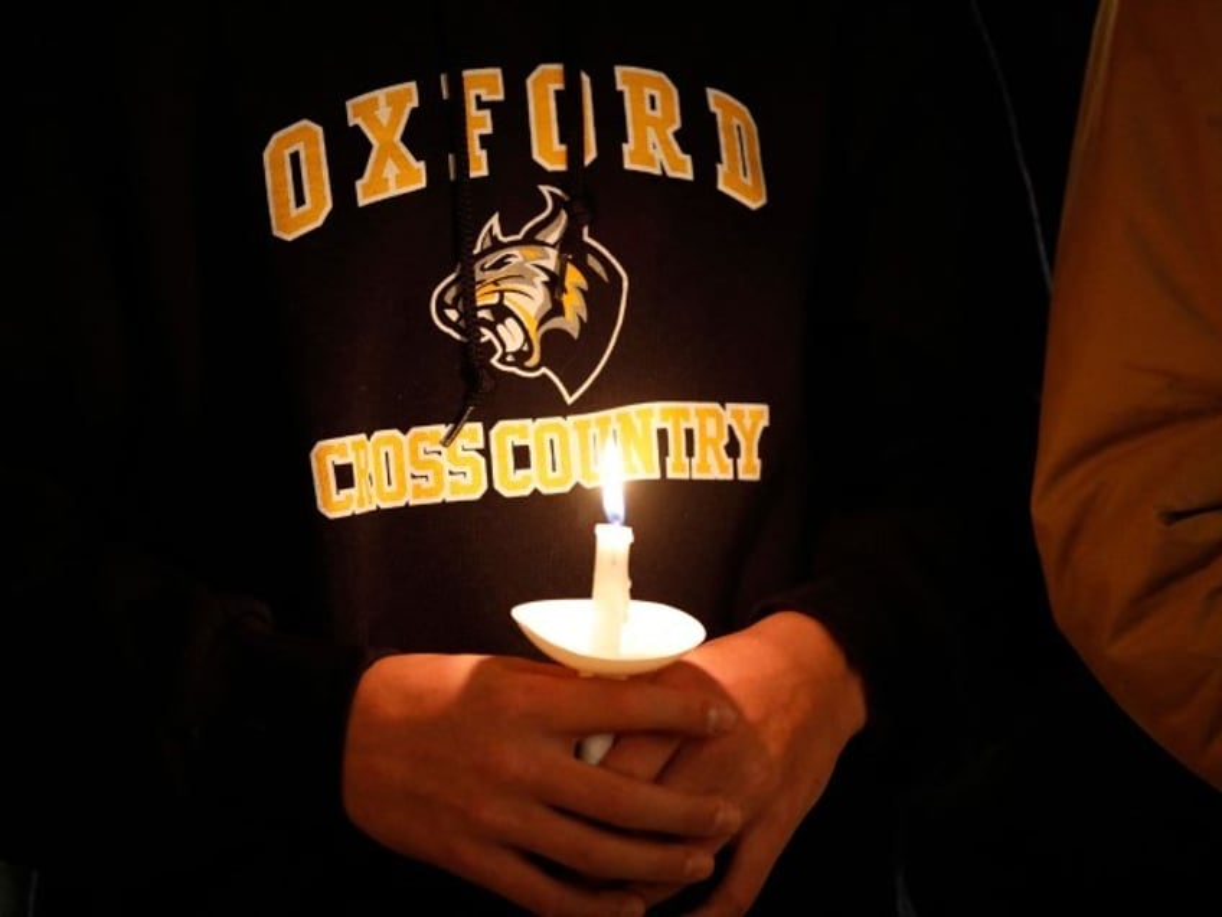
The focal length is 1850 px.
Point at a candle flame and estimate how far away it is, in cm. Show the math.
Location: (613, 483)
Edges: (608, 437), (616, 524)
Apparent span = √((616 - 608)² + (524 - 437)²) = 87 px
Actual span ≈ 3.4 cm
Depth = focal length × actual span / apparent span = 1850 × 3.4 / 87 = 72.3 cm
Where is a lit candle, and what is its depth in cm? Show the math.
Location: (611, 560)
Edges: (608, 655), (611, 441)
Apparent span = √((611 - 608)² + (655 - 441)²) = 214 px
Actual span ≈ 8.0 cm
Depth = focal length × actual span / apparent span = 1850 × 8.0 / 214 = 69.2 cm
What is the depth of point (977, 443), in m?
0.915
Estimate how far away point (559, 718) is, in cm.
75.5
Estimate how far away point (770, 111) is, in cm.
90.1
